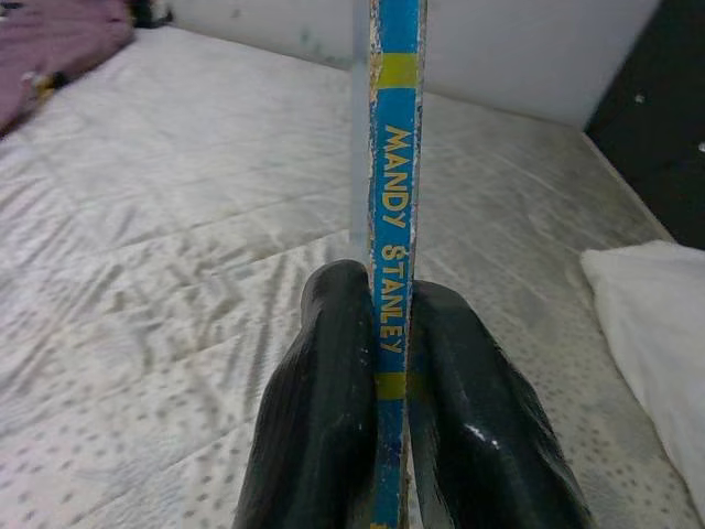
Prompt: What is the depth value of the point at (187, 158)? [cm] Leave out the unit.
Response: 74.5

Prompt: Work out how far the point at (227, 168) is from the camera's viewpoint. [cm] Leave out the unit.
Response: 75.3

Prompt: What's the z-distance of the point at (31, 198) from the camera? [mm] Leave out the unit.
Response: 593

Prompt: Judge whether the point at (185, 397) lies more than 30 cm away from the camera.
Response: Yes.

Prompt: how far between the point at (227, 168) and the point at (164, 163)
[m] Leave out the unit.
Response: 0.098

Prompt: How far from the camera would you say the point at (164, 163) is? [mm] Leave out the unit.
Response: 720

